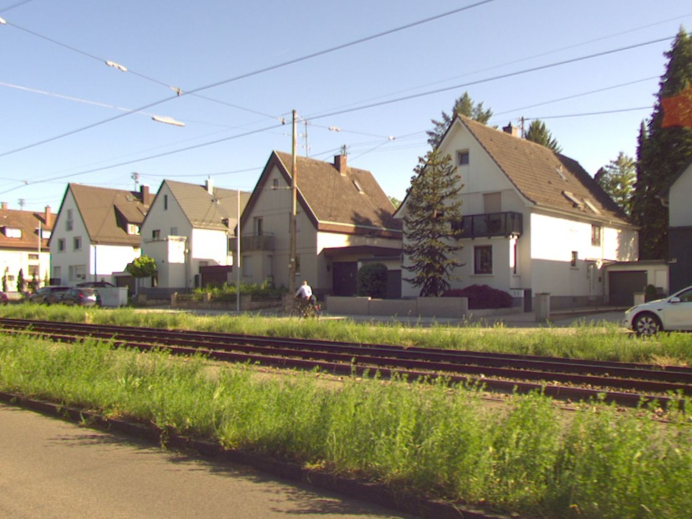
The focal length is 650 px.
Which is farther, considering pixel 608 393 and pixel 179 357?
pixel 179 357

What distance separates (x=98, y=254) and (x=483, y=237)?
43.0m

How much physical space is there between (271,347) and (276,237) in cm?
2699

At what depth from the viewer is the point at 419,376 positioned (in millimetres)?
12227

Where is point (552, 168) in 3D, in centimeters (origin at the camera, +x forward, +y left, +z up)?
(4161, -1319, 564)

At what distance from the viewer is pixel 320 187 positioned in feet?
153

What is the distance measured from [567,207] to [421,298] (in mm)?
10674

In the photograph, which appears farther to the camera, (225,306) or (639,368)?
(225,306)

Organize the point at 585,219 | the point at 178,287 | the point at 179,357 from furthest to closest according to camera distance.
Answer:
the point at 178,287, the point at 585,219, the point at 179,357

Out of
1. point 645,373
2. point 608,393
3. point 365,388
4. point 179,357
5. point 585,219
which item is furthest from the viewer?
point 585,219

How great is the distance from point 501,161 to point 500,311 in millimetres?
9629

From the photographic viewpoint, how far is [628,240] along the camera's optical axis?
140 feet

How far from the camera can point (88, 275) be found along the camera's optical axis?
6328 centimetres

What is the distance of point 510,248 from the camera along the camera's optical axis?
32207 mm

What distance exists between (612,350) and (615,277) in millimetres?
28722

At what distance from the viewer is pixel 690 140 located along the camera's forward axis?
42.5 meters

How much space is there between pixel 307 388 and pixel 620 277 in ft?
106

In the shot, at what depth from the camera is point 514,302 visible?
104 feet

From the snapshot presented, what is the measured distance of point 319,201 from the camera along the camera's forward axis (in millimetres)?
44993

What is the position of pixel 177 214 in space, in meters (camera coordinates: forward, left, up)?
(53.43, 13.65, 3.48)

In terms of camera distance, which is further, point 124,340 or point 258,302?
point 258,302

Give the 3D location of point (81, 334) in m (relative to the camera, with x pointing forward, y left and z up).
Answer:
(26.43, 10.63, -2.92)

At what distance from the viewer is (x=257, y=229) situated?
4730cm
